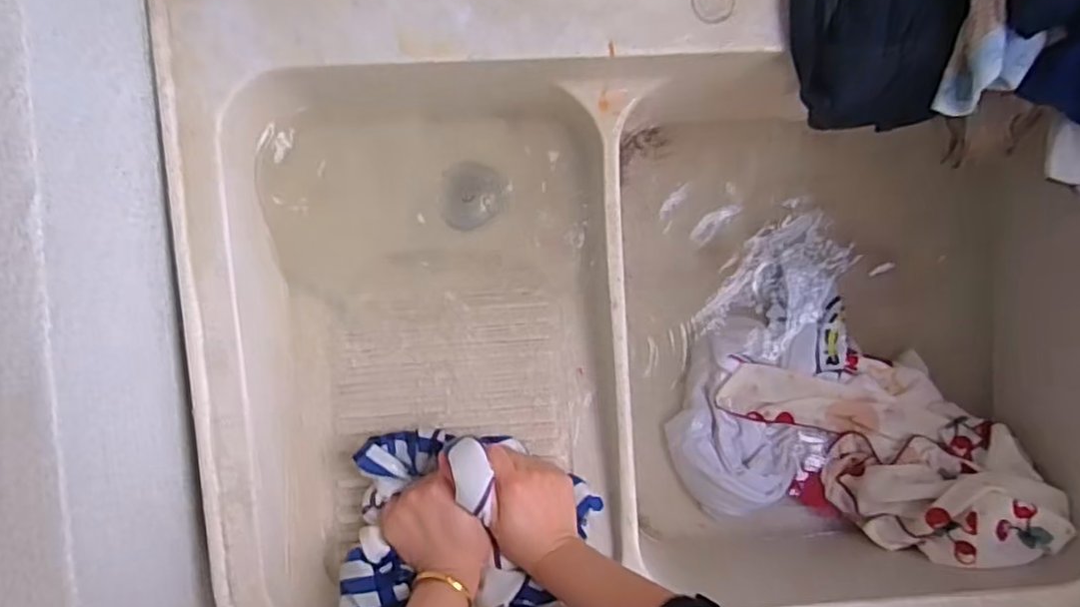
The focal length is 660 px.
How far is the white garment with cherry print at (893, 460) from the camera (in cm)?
68.4
